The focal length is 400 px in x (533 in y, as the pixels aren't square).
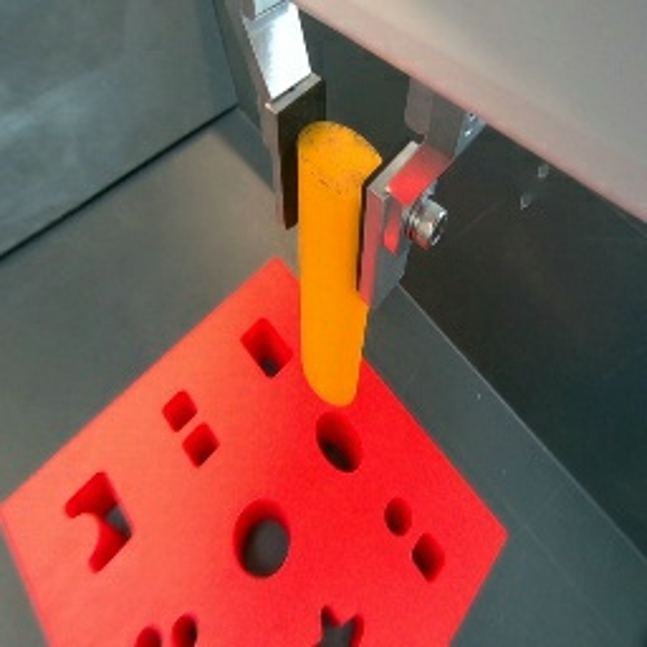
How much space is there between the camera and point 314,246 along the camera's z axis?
141 millimetres

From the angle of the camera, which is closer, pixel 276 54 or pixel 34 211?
pixel 276 54

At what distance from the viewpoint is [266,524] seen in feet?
0.96

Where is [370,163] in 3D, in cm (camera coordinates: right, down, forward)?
(1.8, -3.9, 12.8)

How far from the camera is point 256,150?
451mm

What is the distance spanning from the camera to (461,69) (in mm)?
68

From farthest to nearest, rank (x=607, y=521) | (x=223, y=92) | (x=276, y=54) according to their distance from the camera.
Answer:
(x=223, y=92)
(x=607, y=521)
(x=276, y=54)

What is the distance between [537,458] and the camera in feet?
1.07

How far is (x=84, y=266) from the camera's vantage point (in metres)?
0.38

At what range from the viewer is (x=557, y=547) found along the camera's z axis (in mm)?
300

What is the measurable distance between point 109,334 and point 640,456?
1.397 ft

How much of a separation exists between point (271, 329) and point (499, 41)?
0.26 metres

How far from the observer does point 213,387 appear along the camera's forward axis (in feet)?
0.92

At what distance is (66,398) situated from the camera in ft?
1.06

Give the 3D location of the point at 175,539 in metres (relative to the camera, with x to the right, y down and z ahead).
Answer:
(-0.086, 0.100, 0.240)

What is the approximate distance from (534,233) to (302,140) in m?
0.22

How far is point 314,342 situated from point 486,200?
7.69 inches

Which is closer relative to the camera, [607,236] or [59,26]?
[607,236]

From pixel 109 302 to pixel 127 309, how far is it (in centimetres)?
1.9

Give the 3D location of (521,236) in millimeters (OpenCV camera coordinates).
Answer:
(151, -48, 289)

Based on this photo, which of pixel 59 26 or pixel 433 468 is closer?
pixel 433 468

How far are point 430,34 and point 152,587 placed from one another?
251mm

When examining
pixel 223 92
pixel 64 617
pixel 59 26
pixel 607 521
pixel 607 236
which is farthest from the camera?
pixel 223 92
